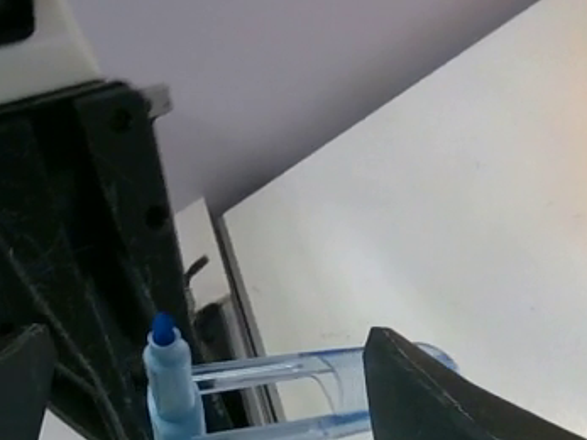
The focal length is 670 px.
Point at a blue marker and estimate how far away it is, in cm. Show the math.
Position in the image: (176, 413)
Edges: (150, 419), (202, 408)
Size in pixels = √((202 - 150)² + (419 - 408)²) = 53 px
True size ≈ 1.3 cm
Distance from the camera = focal length · true size / size in pixels = 670 · 1.3 / 53 = 16.4 cm
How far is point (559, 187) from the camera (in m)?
0.524
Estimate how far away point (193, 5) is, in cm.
68.1
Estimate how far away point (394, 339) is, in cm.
13.2
